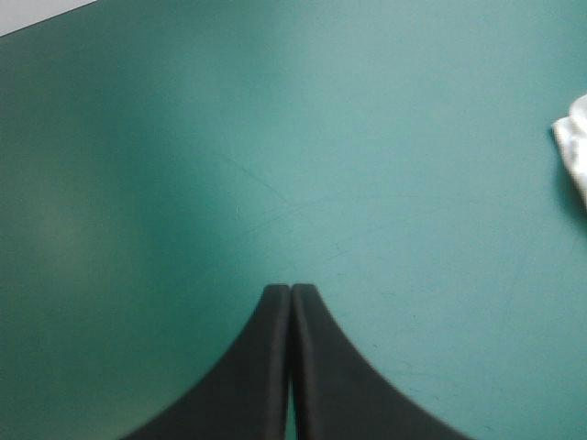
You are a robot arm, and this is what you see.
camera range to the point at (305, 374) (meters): 0.077
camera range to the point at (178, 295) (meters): 0.392
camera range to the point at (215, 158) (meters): 0.437
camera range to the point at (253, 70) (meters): 0.471
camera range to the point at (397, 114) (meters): 0.442
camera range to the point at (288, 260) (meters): 0.397
